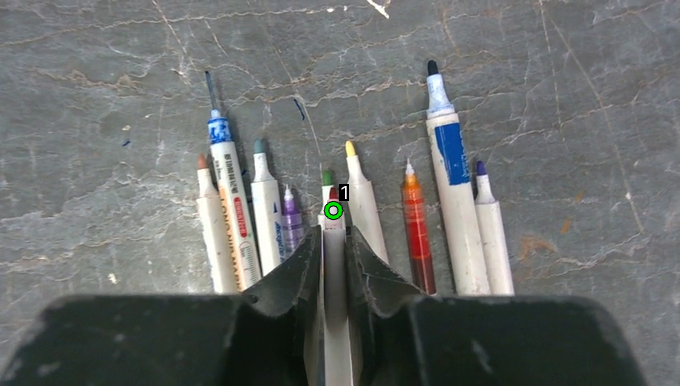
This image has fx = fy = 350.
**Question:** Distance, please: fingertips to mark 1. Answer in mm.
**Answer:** 10 millimeters

